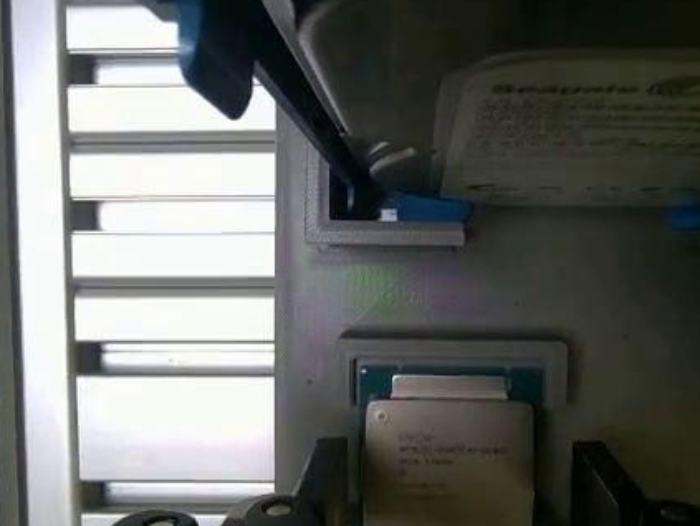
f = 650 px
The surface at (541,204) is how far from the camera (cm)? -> 15.7 cm
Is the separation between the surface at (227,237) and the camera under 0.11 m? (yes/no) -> no
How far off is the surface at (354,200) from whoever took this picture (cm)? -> 14.7 cm
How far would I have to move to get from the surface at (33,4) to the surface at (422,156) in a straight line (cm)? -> 14.6 cm
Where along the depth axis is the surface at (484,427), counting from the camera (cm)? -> 15.6 cm
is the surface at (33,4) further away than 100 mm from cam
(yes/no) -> yes
